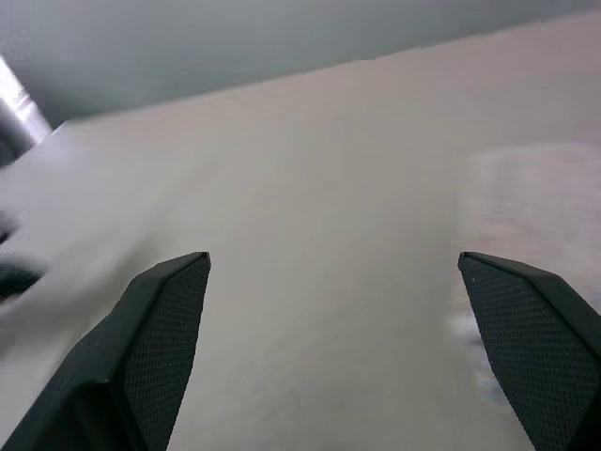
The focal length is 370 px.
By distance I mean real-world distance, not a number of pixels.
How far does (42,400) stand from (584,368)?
8.5 centimetres

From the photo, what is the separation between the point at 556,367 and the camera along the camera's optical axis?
6.6 cm

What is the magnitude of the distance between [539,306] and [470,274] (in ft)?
0.09

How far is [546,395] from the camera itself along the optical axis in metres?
0.07

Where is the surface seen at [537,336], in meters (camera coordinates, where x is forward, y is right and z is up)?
(0.071, 0.047, -0.021)

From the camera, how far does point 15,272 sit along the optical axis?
0.26 metres

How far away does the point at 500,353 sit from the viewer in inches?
3.30

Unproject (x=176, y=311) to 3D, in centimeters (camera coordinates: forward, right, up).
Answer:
(7.7, -2.5, -1.8)

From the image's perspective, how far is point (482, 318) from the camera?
0.304 feet

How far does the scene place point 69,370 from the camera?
57 mm

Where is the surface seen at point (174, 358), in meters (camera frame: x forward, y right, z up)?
(0.075, -0.024, -0.027)

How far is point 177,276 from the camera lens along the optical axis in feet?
0.26

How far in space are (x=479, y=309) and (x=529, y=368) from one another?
2.2 cm

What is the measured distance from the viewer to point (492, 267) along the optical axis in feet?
0.29

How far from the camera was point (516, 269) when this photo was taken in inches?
3.20
